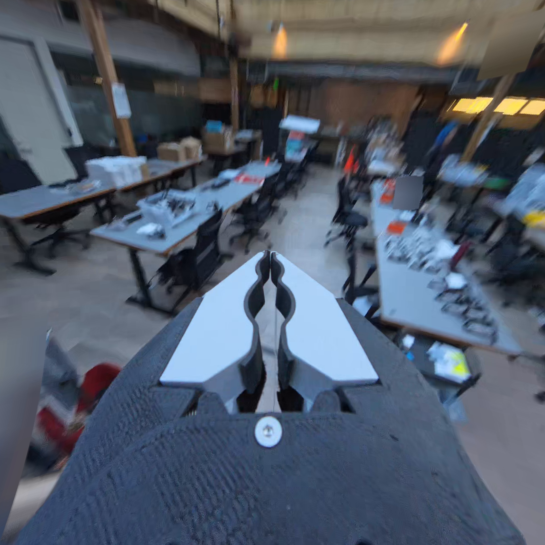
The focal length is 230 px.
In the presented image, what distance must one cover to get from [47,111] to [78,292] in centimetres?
413.0

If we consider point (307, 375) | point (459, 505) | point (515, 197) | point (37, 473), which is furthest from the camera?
point (515, 197)

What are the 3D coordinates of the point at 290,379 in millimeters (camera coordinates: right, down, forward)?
(6, 35, 74)

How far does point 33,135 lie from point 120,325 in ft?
14.855

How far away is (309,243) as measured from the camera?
12.438 ft

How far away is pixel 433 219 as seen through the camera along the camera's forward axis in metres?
2.749

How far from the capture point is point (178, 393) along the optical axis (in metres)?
0.062

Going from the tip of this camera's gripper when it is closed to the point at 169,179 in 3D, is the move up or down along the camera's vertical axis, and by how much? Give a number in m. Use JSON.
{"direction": "up", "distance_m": 1.831}

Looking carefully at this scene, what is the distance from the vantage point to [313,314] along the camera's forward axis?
87 millimetres

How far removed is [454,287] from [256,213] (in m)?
2.286

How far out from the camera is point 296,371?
70 millimetres

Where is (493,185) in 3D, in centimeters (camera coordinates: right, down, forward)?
(454.3, -179.2, 469.5)

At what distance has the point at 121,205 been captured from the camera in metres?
4.385

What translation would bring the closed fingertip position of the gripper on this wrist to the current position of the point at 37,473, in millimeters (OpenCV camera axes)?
(-1344, 1165, 1156)

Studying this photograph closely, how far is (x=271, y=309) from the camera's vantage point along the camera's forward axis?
8.275 ft

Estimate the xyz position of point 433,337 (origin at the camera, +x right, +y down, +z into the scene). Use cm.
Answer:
(102.3, 41.6, 145.2)

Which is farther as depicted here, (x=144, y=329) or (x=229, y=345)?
(x=144, y=329)

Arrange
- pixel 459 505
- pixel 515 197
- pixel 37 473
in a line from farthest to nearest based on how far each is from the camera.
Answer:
pixel 515 197 > pixel 37 473 > pixel 459 505

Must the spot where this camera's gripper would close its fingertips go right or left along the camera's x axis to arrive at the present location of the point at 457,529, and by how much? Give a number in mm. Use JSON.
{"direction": "right", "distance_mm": 32}

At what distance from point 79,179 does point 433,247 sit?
4.788m

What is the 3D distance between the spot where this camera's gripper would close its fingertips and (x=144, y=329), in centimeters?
244.7

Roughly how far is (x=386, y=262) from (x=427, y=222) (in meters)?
1.240

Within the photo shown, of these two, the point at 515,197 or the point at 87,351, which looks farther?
the point at 515,197

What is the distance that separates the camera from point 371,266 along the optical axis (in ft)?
6.818

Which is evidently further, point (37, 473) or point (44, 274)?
point (44, 274)

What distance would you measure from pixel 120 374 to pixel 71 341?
2696 mm

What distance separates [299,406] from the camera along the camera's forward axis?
3.745 ft
